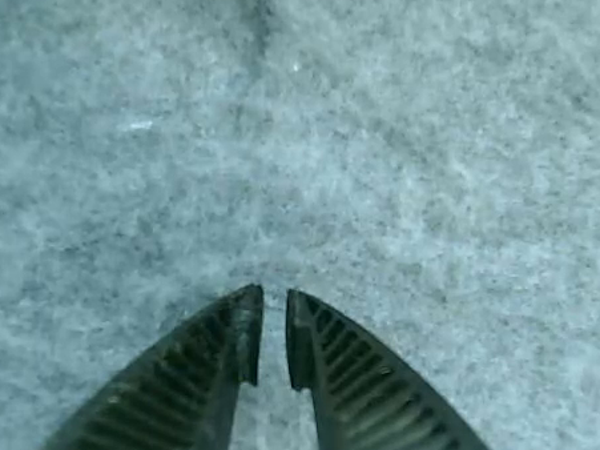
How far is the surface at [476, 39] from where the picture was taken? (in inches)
5.6 inches

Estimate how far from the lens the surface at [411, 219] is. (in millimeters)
137 millimeters

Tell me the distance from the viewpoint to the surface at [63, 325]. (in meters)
0.130 meters

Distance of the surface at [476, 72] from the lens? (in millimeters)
141 millimeters

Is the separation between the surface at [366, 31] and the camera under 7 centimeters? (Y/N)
N

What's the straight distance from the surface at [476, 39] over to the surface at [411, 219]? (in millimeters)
47 millimeters

